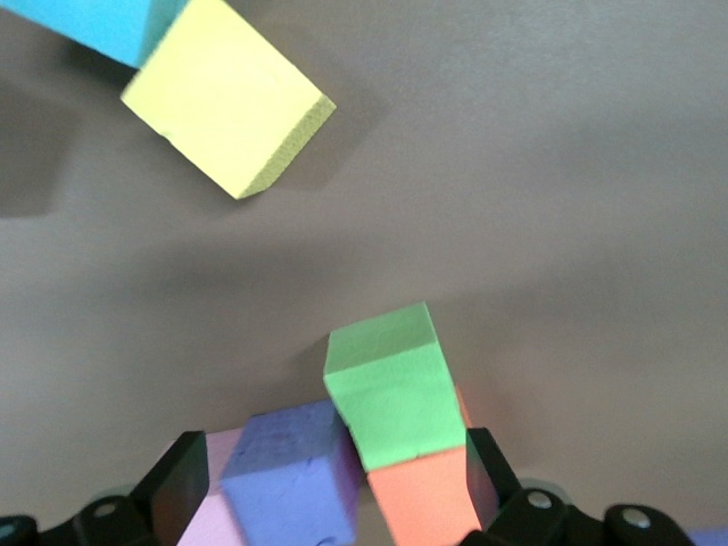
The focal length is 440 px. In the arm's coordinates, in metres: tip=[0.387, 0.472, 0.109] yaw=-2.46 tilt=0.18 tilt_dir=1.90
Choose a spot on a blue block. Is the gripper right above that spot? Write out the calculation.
Blue block: at (291, 477)
Where the gripper would land: (350, 365)
Error right in the image ≈ -0.031 m
Error up in the image ≈ -0.064 m
Image right, in the arm's axes = (cos(yaw), sin(yaw)) = (cos(-2.46), sin(-2.46)) = (-0.777, -0.630)
Image up, in the arm's axes = (-sin(yaw), cos(yaw)) = (0.630, -0.777)
Move = error right * image right + error up * image up = -0.031 * (-0.777, -0.630) + (-0.064) * (0.630, -0.777) = (-0.016, 0.069) m
Goal = tip + move = (0.387, 0.472) + (-0.016, 0.069) = (0.371, 0.541) m
Distance to move = sqrt((-0.016)^2 + 0.069^2) = 0.071 m
Lined up (within 0.02 m)? 0.071 >= 0.02, so no
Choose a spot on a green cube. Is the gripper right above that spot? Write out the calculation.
Green cube: at (388, 380)
Where the gripper would land: (350, 365)
Error right in the image ≈ 0.019 m
Error up in the image ≈ -0.005 m
Image right, in the arm's axes = (cos(yaw), sin(yaw)) = (cos(-2.46), sin(-2.46)) = (-0.777, -0.630)
Image up, in the arm's axes = (-sin(yaw), cos(yaw)) = (0.630, -0.777)
Move = error right * image right + error up * image up = 0.019 * (-0.777, -0.630) + (-0.005) * (0.630, -0.777) = (-0.018, -0.008) m
Goal = tip + move = (0.387, 0.472) + (-0.018, -0.008) = (0.369, 0.464) m
Distance to move = sqrt((-0.018)^2 + (-0.008)^2) = 0.01970 m
Lined up (within 0.02 m)? 0.01970 < 0.02, so yes
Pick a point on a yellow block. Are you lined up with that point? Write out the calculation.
Yellow block: at (216, 90)
Where the gripper would land: (350, 365)
Error right in the image ≈ -0.052 m
Error up in the image ≈ 0.126 m
Image right, in the arm's axes = (cos(yaw), sin(yaw)) = (cos(-2.46), sin(-2.46)) = (-0.777, -0.630)
Image up, in the arm's axes = (-sin(yaw), cos(yaw)) = (0.630, -0.777)
Move = error right * image right + error up * image up = -0.052 * (-0.777, -0.630) + 0.126 * (0.630, -0.777) = (0.120, -0.065) m
Goal = tip + move = (0.387, 0.472) + (0.120, -0.065) = (0.507, 0.407) m
Distance to move = sqrt(0.120^2 + (-0.065)^2) = 0.136 m
Lined up (within 0.02 m)? 0.136 >= 0.02, so no
